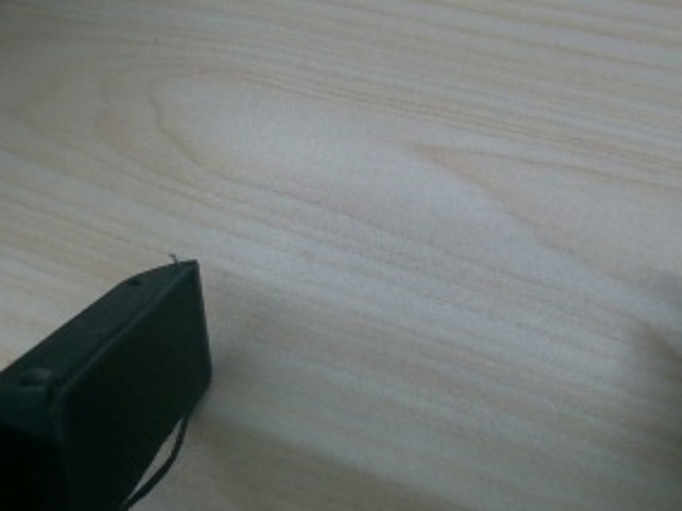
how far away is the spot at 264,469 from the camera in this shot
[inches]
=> 3.7
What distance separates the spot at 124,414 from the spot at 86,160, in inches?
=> 3.2
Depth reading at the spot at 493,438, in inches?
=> 3.6
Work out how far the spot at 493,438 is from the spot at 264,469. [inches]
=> 1.6
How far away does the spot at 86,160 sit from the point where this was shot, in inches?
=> 5.1
